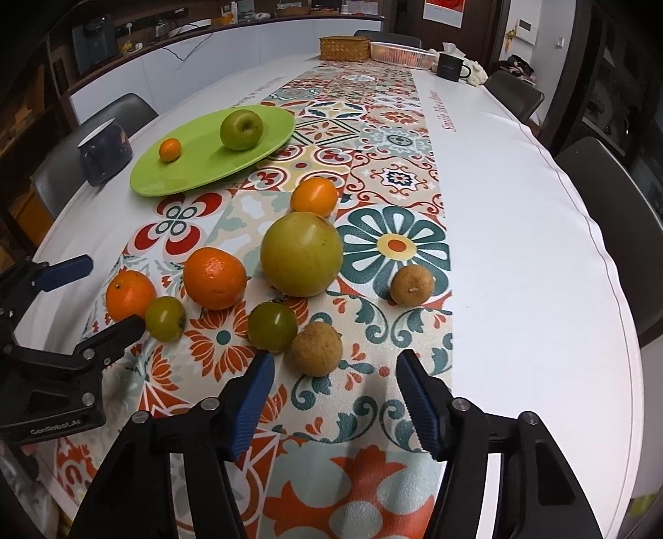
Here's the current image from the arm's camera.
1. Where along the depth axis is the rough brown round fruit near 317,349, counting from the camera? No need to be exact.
As far as I can tell, the rough brown round fruit near 317,349 is 120 millimetres from the camera.
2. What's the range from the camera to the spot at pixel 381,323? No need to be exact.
Along the camera's viewing axis, the spot at pixel 381,323 is 153 millimetres out.
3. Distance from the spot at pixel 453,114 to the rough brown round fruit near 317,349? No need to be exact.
Taking depth into account, the rough brown round fruit near 317,349 and the spot at pixel 453,114 are 485 millimetres apart.
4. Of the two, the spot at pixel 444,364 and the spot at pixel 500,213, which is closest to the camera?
Of the two, the spot at pixel 444,364 and the spot at pixel 500,213, the one nearest the camera is the spot at pixel 444,364.
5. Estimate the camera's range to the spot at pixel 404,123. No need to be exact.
The distance from the camera to the spot at pixel 404,123 is 308 millimetres.
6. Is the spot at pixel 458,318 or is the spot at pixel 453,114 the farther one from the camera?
When the spot at pixel 458,318 and the spot at pixel 453,114 are compared by camera distance, the farther is the spot at pixel 453,114.
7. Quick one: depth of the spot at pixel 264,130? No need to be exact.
The estimated depth of the spot at pixel 264,130 from the camera is 265 millimetres.
